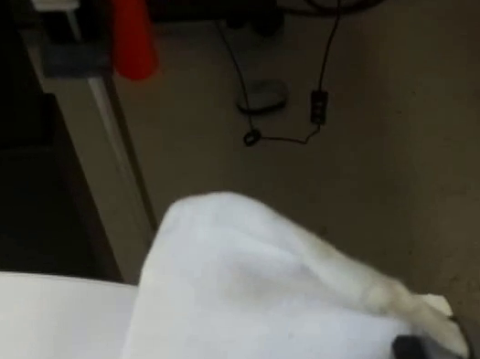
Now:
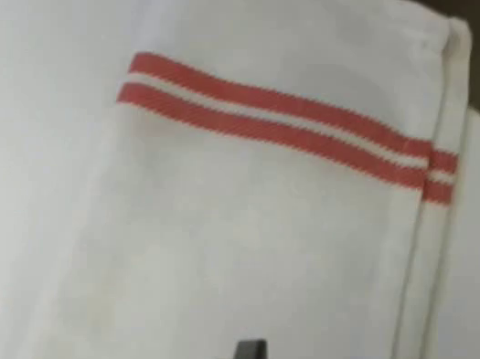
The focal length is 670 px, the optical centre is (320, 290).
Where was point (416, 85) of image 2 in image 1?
out of view
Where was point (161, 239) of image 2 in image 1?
out of view
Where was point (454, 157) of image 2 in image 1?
out of view
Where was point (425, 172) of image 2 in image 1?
out of view
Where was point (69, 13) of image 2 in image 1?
out of view
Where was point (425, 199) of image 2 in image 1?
out of view
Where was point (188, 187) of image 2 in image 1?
out of view
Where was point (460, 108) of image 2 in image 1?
out of view
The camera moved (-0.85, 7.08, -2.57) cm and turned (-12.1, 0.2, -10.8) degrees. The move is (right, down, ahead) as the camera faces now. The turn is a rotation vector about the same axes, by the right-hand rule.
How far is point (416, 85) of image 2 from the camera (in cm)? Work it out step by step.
Match in image 1: out of view, so can't triangulate
Estimated depth: about 28.8 cm
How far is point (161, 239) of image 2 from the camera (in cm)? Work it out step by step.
Match in image 1: out of view, so can't triangulate
Estimated depth: about 26.1 cm
